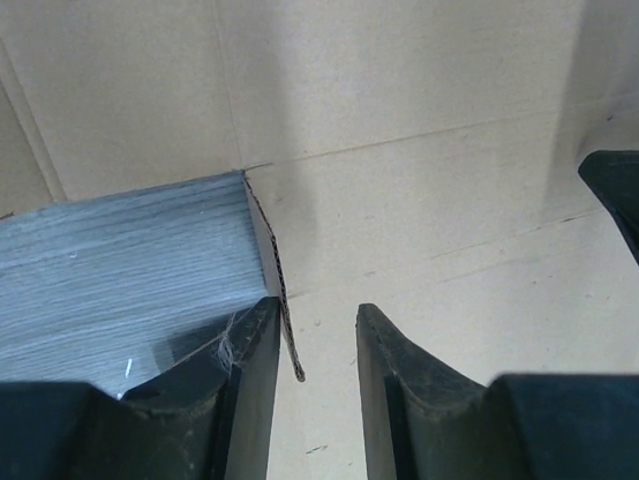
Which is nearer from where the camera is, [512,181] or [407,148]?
[407,148]

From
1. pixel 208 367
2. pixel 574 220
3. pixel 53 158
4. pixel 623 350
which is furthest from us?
pixel 623 350

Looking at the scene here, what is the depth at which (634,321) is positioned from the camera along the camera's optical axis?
29.8 cm

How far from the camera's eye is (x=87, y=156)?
0.150m

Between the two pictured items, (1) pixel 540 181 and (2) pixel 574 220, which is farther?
(2) pixel 574 220

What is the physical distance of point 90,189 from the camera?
0.508ft

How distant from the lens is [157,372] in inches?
7.81

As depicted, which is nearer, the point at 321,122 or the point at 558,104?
the point at 321,122

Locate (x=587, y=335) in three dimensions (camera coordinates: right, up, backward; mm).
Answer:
(173, -62, -288)

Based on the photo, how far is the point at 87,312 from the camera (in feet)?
0.575

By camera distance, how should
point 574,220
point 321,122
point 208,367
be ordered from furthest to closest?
point 574,220 > point 321,122 > point 208,367

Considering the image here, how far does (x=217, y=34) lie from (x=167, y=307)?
106 millimetres

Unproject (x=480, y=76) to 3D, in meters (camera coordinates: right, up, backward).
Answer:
(0.064, 0.065, -0.180)

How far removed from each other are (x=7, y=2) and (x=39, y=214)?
6.4cm

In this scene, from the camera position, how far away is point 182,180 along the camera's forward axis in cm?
16.3

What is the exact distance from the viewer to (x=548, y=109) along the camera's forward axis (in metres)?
0.197

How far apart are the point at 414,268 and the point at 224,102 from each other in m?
0.114

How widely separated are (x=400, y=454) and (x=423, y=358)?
29mm

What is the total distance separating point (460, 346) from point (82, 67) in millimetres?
220

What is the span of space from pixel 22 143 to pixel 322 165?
101mm

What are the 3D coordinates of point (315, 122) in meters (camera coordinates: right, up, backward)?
(-0.001, 0.043, -0.168)

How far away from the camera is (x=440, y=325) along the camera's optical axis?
9.36 inches

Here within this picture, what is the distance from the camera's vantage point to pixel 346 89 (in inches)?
6.54
